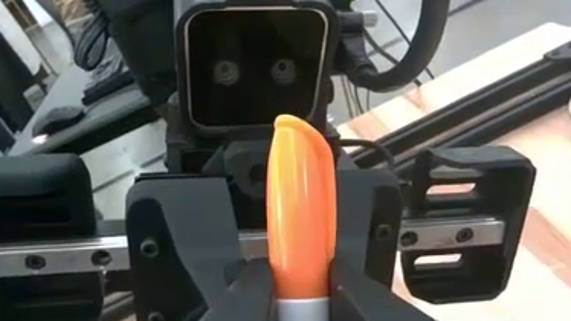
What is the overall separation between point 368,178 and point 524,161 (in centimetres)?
5.9

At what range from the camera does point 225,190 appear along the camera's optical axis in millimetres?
140

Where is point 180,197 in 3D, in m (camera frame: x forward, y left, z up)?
(0.137, 0.030, -0.011)

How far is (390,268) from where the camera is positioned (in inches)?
6.13

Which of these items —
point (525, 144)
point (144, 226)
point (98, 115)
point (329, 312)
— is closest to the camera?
point (329, 312)

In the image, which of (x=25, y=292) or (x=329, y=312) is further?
(x=25, y=292)

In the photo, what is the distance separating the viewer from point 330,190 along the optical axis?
0.346 feet

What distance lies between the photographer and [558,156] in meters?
0.500

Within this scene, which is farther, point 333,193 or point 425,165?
point 425,165

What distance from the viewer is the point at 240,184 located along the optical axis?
0.528 ft

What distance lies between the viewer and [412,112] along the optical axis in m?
0.660

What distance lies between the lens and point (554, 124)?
0.542 m

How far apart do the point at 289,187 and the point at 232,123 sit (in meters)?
0.077

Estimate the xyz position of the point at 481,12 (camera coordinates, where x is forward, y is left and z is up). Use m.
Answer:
(2.744, -1.032, 0.776)

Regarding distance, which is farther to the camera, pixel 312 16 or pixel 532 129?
pixel 532 129

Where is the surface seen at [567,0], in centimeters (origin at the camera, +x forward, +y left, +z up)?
(250.6, -134.3, 75.9)

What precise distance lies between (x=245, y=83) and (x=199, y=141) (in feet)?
0.085

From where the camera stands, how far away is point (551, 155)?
50.5 centimetres

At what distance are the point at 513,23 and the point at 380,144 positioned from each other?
225.3cm

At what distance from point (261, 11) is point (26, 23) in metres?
3.968

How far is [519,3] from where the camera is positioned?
2.664 m

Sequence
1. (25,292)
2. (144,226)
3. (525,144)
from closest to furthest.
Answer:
1. (144,226)
2. (25,292)
3. (525,144)

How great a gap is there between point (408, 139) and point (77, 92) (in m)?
0.853
